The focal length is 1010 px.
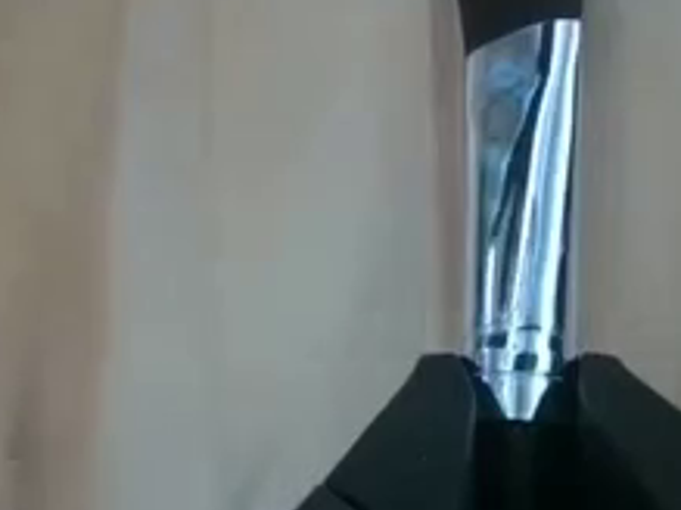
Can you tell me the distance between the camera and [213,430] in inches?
5.10

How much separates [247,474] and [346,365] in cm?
1.8

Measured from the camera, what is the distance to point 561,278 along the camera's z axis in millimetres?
106

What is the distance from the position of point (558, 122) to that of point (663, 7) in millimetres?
35

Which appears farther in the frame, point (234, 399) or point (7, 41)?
point (7, 41)

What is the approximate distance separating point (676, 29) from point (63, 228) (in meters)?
0.087

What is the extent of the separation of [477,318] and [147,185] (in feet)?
0.183

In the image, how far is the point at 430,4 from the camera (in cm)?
13.9

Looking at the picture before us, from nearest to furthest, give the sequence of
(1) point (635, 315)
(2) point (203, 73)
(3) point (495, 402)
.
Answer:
(3) point (495, 402), (1) point (635, 315), (2) point (203, 73)

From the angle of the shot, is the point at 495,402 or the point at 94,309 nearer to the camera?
the point at 495,402

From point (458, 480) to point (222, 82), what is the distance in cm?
8.2

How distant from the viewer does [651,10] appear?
0.132m

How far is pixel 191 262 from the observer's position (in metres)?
0.136

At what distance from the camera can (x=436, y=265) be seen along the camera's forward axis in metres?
0.129

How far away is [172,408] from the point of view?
0.432 ft

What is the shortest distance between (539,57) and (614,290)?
31mm

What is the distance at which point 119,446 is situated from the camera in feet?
0.433

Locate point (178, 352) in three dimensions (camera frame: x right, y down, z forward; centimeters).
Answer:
(-2.1, 1.3, 13.3)

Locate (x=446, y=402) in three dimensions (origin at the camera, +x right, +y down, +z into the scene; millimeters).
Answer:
(10, 14, 92)

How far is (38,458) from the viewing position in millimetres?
134

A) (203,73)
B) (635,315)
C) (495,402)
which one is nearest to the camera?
(495,402)

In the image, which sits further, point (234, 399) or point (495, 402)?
point (234, 399)

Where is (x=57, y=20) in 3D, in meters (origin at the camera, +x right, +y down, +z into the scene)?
(-0.041, -0.035, 0.152)
